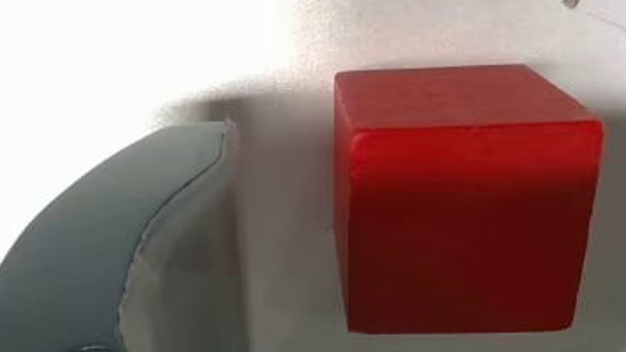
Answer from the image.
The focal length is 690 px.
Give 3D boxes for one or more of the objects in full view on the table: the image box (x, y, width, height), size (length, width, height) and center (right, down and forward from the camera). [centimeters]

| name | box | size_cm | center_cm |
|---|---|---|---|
| red cube | [334, 65, 269, 268] | [4.2, 4.1, 3.8] | [2.5, 0.2, 13.8] |

